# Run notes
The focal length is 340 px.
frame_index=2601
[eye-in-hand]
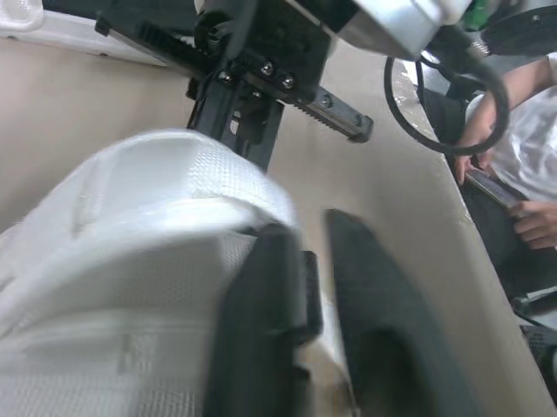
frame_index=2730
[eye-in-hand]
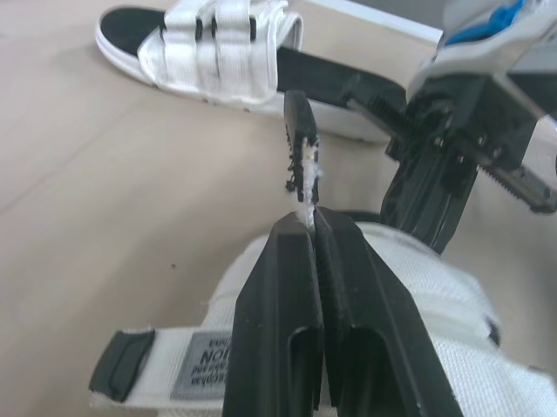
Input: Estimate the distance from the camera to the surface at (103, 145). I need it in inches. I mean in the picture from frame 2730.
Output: 8.6 inches, roughly.
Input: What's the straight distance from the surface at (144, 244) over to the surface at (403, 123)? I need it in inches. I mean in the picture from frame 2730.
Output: Somewhere around 5.5 inches.
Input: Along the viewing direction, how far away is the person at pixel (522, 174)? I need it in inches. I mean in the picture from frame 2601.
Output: Estimated at 32.6 inches.
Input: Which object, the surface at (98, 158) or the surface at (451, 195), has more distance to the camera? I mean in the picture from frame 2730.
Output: I think the surface at (98, 158).
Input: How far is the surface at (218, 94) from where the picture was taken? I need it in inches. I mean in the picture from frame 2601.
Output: It's about 5.3 inches away.
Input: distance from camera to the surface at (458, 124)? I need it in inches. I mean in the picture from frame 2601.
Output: The depth is 34.3 inches.
